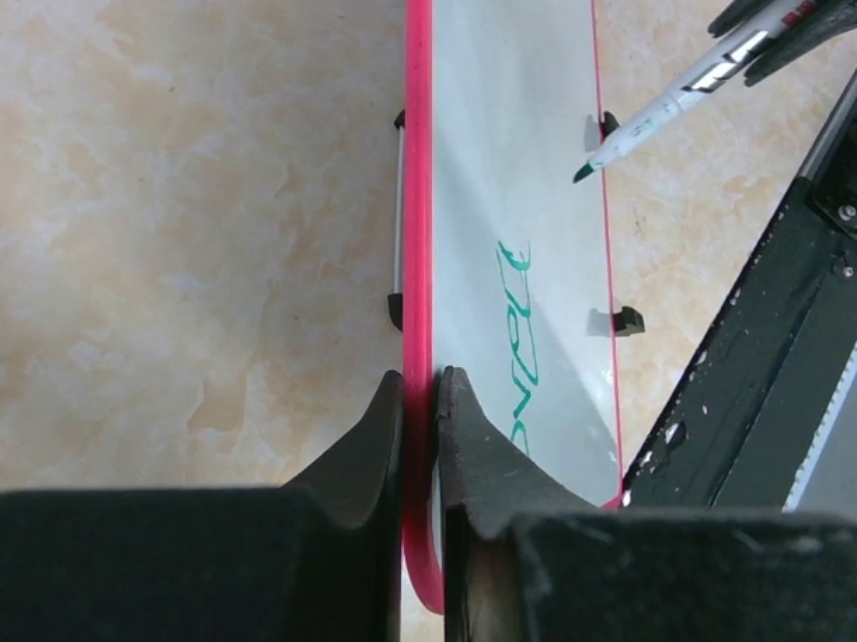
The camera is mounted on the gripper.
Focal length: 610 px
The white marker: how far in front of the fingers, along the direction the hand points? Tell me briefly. About 80 mm, forward only.
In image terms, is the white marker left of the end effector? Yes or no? no
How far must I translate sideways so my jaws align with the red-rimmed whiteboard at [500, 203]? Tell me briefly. Around 26 mm right.
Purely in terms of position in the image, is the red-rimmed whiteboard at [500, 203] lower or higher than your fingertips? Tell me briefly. In the image, the red-rimmed whiteboard at [500, 203] appears higher than the fingertips.
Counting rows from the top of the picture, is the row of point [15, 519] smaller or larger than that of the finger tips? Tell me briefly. The row number is larger for point [15, 519].
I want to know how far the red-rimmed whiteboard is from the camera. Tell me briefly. Estimated at 208 mm.
